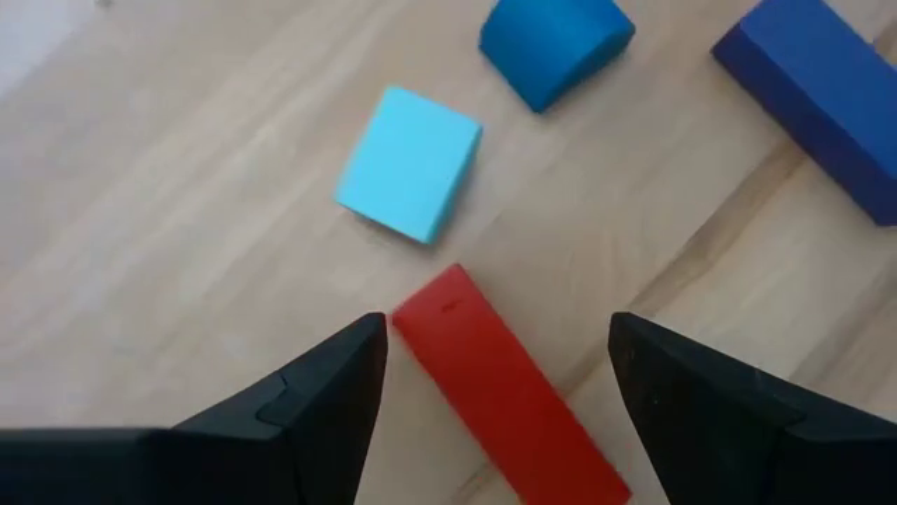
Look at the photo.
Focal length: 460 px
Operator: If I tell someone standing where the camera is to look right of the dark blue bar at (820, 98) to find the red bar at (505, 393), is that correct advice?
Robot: no
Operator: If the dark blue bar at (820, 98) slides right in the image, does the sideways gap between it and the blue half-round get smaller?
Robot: no
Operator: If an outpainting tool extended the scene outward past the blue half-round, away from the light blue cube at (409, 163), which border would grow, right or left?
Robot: right
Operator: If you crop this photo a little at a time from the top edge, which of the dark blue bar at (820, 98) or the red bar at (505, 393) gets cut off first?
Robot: the dark blue bar
